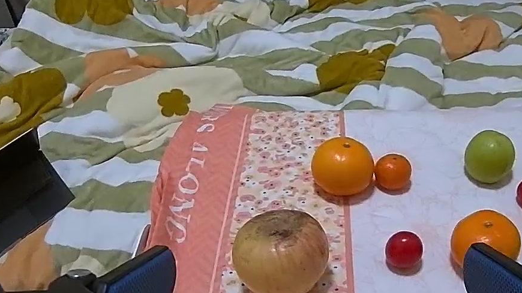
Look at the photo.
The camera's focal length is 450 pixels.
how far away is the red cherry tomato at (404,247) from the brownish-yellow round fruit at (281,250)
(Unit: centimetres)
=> 10.4
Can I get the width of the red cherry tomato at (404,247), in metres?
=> 0.031
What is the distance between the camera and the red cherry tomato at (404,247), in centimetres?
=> 35.0
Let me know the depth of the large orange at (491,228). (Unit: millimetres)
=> 337
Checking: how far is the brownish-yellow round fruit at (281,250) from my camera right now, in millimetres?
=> 308
